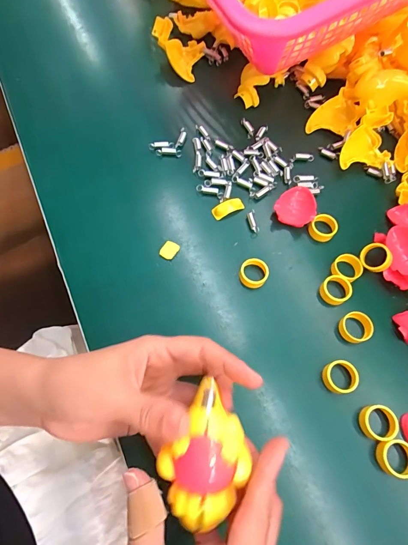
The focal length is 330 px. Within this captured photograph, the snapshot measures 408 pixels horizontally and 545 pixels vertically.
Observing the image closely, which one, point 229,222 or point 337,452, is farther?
point 229,222

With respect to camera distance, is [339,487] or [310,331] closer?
[339,487]

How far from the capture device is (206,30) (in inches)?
17.69

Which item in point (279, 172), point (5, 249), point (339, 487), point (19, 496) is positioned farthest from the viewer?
point (5, 249)

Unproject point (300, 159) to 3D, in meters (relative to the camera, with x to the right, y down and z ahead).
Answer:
(0.107, -0.125, 0.366)

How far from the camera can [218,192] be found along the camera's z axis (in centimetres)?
34.1

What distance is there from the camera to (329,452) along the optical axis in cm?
25.5

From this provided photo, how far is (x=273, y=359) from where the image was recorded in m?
0.280

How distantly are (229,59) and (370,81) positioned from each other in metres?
0.183

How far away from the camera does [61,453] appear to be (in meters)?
0.317

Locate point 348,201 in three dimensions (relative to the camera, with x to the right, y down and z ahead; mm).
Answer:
(153, -76, 350)

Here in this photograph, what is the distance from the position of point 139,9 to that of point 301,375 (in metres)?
0.595

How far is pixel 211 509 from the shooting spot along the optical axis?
7.05 inches

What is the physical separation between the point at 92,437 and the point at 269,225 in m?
0.242

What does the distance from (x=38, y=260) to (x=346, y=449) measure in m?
0.543

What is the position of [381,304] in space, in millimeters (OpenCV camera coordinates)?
(162, 29, 302)

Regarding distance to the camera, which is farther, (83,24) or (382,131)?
(83,24)

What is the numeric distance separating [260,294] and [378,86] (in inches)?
10.73

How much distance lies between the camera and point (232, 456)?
173mm

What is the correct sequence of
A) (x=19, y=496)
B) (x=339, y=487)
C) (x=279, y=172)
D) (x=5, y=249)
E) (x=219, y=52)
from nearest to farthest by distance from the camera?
(x=339, y=487) → (x=19, y=496) → (x=279, y=172) → (x=219, y=52) → (x=5, y=249)

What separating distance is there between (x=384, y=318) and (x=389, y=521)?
154 mm

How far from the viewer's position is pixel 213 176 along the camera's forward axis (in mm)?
348

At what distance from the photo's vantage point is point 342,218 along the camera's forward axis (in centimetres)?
34.1
